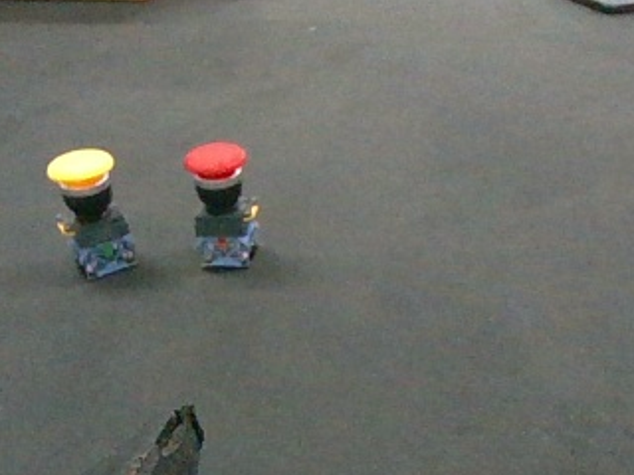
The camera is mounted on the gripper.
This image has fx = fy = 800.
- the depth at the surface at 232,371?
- 45.9 cm
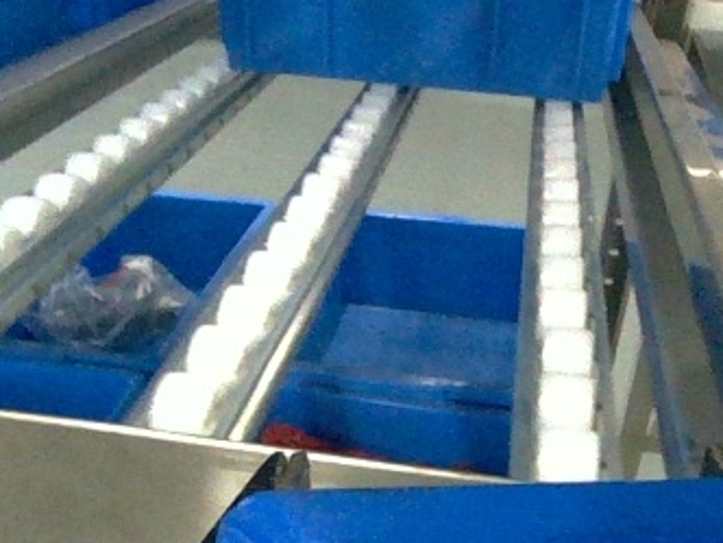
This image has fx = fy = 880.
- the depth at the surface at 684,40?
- 93.4 cm
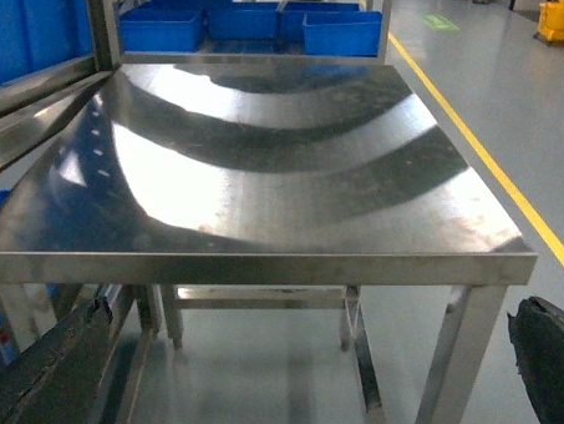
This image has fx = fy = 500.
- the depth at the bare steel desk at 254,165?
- 62.0 cm
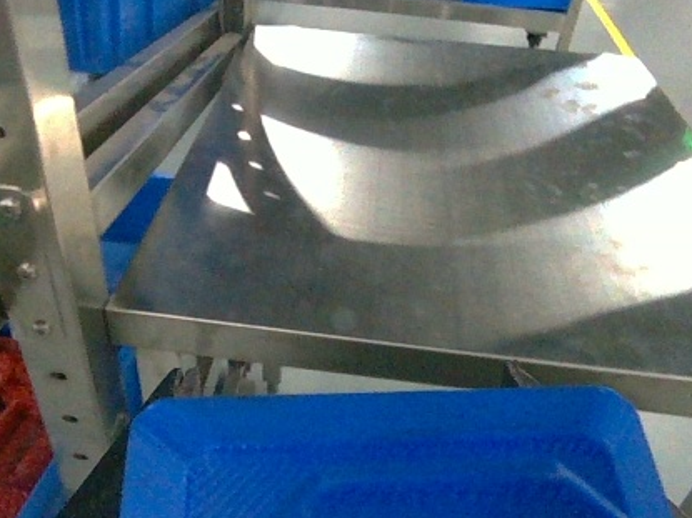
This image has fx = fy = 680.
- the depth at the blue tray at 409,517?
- 6.1 cm
